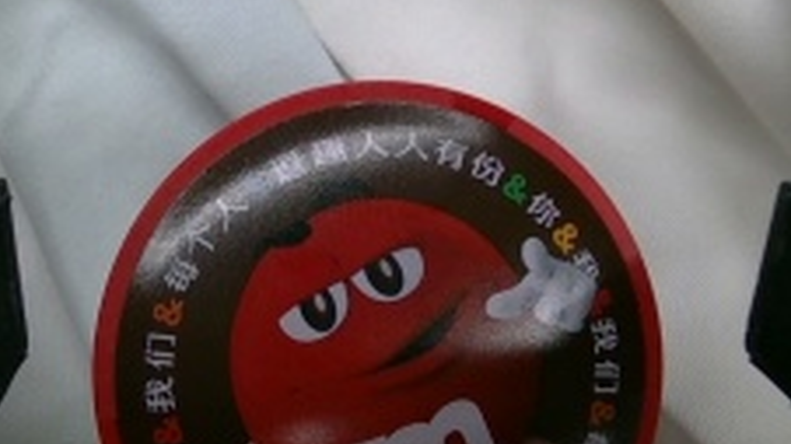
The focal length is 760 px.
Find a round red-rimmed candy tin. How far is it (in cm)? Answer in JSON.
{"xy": [379, 340], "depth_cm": 8.2}
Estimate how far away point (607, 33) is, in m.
0.162
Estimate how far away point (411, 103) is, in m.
0.086
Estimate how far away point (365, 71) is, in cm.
16.3
